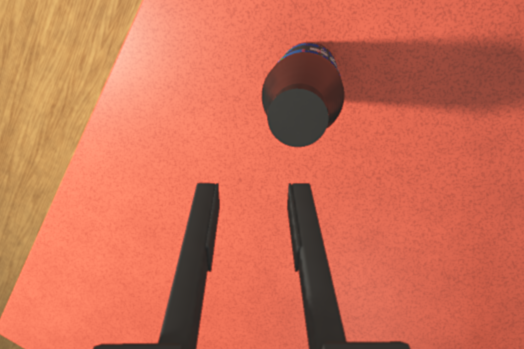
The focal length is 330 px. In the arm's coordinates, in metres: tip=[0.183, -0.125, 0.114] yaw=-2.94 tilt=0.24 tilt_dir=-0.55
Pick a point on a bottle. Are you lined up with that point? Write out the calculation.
Bottle: at (303, 102)
Spot straight below the gripper: (279, 125)
Error right in the image ≈ 0.013 m
Error up in the image ≈ 0.020 m
Image right, in the arm's axes = (cos(yaw), sin(yaw)) = (cos(-2.94), sin(-2.94)) = (-0.980, -0.200)
Image up, in the arm's axes = (-sin(yaw), cos(yaw)) = (0.200, -0.980)
Move = error right × image right + error up × image up = 0.013 × (-0.980, -0.200) + 0.020 × (0.200, -0.980) = (-0.009, -0.022) m
Target = tip + move = (0.183, -0.125) + (-0.009, -0.022) = (0.174, -0.147) m
Length of the move = √((-0.009)² + (-0.022)²) = 0.024 m
Lined up (within 0.02 m)? 0.024 ≥ 0.02, so no
